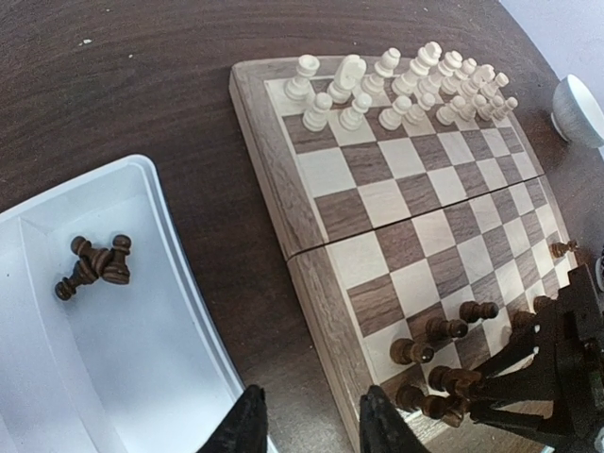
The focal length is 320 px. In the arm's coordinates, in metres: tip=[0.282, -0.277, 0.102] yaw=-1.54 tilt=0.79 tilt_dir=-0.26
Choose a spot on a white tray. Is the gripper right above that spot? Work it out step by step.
White tray: at (118, 368)
Spot straight below the gripper: (270, 371)
Gap right in the picture ≈ -0.090 m
Gap up in the picture ≈ -0.005 m
Picture right, in the arm's axes = (cos(yaw), sin(yaw)) = (cos(-1.54), sin(-1.54)) = (0.031, -1.000)
Picture up, in the arm's axes = (-sin(yaw), cos(yaw)) = (1.000, 0.031)
Move = gap right × picture right + gap up × picture up = -0.090 × (0.031, -1.000) + (-0.005) × (1.000, 0.031) = (-0.008, 0.090) m
New position = tip + move = (0.282, -0.277) + (-0.008, 0.090) = (0.274, -0.187) m
Distance to move = √((-0.008)² + 0.090²) = 0.090 m
Lined up (within 0.02 m)? 0.090 ≥ 0.02, so no
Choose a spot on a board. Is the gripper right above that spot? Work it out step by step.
Board: at (410, 222)
Spot straight below the gripper: (270, 371)
Gap right in the picture ≈ 0.084 m
Gap up in the picture ≈ 0.093 m
Picture right, in the arm's axes = (cos(yaw), sin(yaw)) = (cos(-1.54), sin(-1.54)) = (0.031, -1.000)
Picture up, in the arm's axes = (-sin(yaw), cos(yaw)) = (1.000, 0.031)
Move = gap right × picture right + gap up × picture up = 0.084 × (0.031, -1.000) + 0.093 × (1.000, 0.031) = (0.096, -0.081) m
New position = tip + move = (0.282, -0.277) + (0.096, -0.081) = (0.378, -0.358) m
Distance to move = √(0.096² + (-0.081)²) = 0.126 m
Lined up (within 0.02 m)? 0.126 ≥ 0.02, so no
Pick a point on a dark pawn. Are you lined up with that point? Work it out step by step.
Dark pawn: at (473, 311)
Spot straight below the gripper: (270, 371)
Gap right in the picture ≈ 0.126 m
Gap up in the picture ≈ 0.033 m
Picture right, in the arm's axes = (cos(yaw), sin(yaw)) = (cos(-1.54), sin(-1.54)) = (0.031, -1.000)
Picture up, in the arm's axes = (-sin(yaw), cos(yaw)) = (1.000, 0.031)
Move = gap right × picture right + gap up × picture up = 0.126 × (0.031, -1.000) + 0.033 × (1.000, 0.031) = (0.037, -0.125) m
New position = tip + move = (0.282, -0.277) + (0.037, -0.125) = (0.319, -0.402) m
Distance to move = √(0.037² + (-0.125)²) = 0.130 m
Lined up (within 0.02 m)? 0.130 ≥ 0.02, so no
